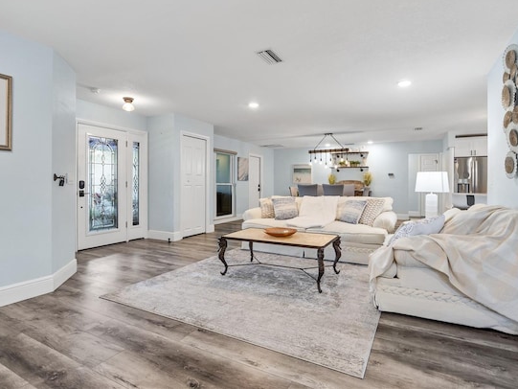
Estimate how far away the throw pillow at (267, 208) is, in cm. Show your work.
Opposite edges: (265, 197), (267, 218)
Physical span ~ 37.1 cm
Span in the image = sqrt((267 - 265)**2 + (218 - 197)**2) = 21 px
Focal length ~ 290 px
Distance = focal length * physical span / span in the image = 290 * 37.1 / 21 = 512.3 cm
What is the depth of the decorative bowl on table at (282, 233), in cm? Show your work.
Opposite edges: (264, 230), (296, 232)
Physical span ~ 37.1 cm
Span in the image = sqrt((296 - 264)**2 + (232 - 230)**2) = 32 px
Distance = focal length * physical span / span in the image = 290 * 37.1 / 32 = 336.2 cm
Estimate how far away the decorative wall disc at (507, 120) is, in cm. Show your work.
Opposite edges: (508, 110), (506, 129)
Physical span ~ 16.1 cm
Span in the image = sqrt((508 - 506)**2 + (129 - 110)**2) = 19 px
Distance = focal length * physical span / span in the image = 290 * 16.1 / 19 = 245.7 cm
